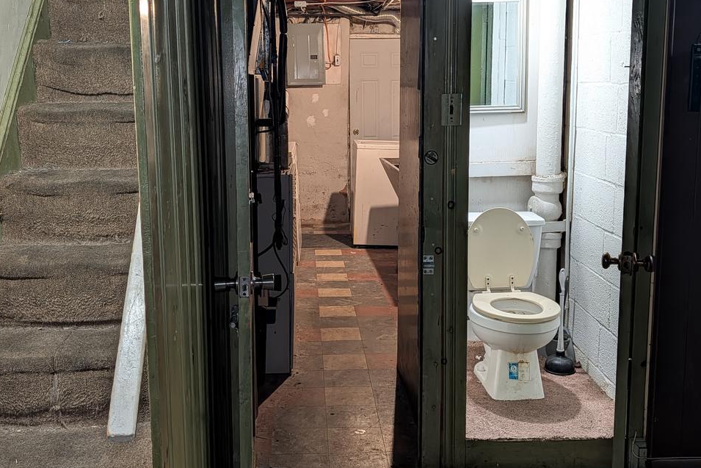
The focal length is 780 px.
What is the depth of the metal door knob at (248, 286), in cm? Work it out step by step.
Edge pixels: (213, 288), (282, 282)
Real size ≈ 20.4 cm
Size in pixels = √((282 − 213)² + (288 − 282)²) = 69 px
Depth = focal length × real size ÷ size in pixels = 780 × 20.4 ÷ 69 = 230.6 cm
